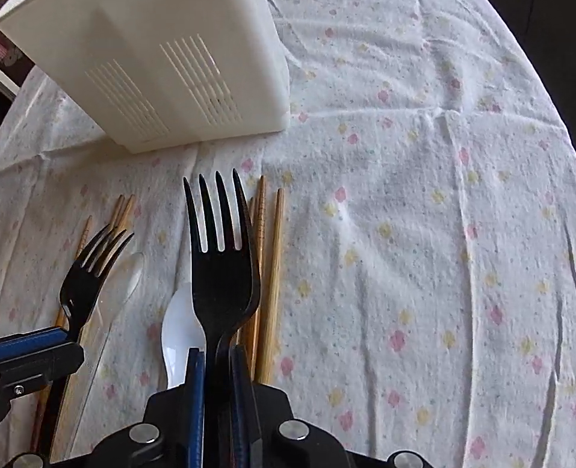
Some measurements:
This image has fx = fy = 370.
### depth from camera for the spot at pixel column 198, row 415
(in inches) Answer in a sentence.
Relative to the camera, the spot at pixel column 198, row 415 sits at a depth of 3.2 inches.

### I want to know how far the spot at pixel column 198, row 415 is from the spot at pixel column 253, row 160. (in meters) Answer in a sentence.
The straight-line distance between the spot at pixel column 198, row 415 and the spot at pixel column 253, row 160 is 0.188 meters.

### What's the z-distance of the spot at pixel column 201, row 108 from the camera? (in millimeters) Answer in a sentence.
In this image, the depth of the spot at pixel column 201, row 108 is roughly 225 millimeters.

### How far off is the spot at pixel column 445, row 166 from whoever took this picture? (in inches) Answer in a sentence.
In this image, the depth of the spot at pixel column 445, row 166 is roughly 8.5 inches.

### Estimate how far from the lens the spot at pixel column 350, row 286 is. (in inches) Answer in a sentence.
Measured from the camera, the spot at pixel column 350, row 286 is 7.8 inches away.

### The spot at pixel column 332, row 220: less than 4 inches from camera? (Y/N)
N.

